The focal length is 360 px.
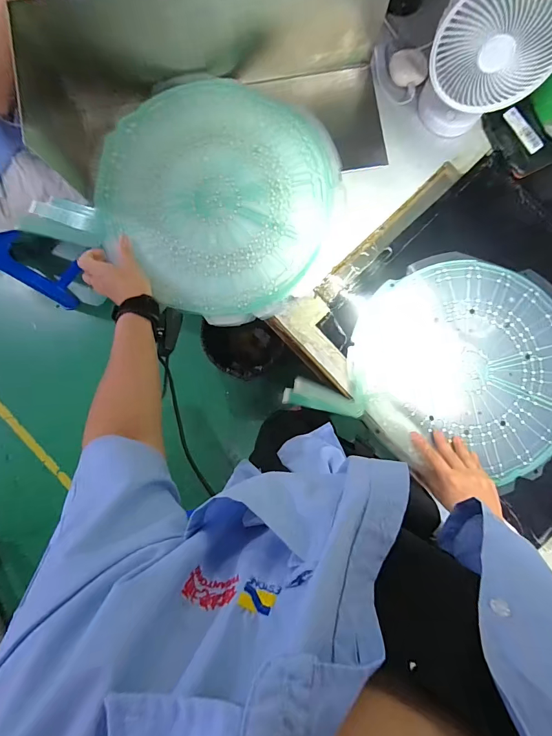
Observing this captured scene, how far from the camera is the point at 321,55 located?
554mm

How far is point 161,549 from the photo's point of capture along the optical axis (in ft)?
0.723

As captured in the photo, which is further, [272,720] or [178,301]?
[178,301]

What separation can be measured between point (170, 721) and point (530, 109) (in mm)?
819

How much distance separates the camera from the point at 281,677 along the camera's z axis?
14.6 centimetres

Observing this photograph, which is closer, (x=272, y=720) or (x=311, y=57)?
(x=272, y=720)

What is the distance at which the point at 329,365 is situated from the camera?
572mm

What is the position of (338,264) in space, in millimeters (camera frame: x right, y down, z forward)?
(100, -165, 577)

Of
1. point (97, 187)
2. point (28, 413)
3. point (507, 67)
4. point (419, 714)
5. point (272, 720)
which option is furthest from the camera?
point (28, 413)

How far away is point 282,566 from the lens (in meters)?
0.221

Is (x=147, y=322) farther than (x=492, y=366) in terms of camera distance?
No

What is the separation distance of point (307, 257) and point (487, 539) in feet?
1.408

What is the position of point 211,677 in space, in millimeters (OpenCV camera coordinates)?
(-30, 144, 168)

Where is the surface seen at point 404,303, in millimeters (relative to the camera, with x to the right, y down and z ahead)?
(205, -102, 574)

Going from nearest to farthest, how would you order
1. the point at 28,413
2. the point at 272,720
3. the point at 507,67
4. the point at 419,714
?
the point at 272,720 → the point at 419,714 → the point at 507,67 → the point at 28,413

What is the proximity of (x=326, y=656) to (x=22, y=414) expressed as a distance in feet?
4.925

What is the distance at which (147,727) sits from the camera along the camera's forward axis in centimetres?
14.2

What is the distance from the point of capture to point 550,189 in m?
0.576

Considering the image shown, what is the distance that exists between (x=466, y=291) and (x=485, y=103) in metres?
0.252

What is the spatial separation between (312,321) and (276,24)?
40.7 cm

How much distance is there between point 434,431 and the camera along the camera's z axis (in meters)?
0.555

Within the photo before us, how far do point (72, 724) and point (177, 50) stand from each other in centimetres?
69.7

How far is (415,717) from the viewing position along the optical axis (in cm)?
18.9
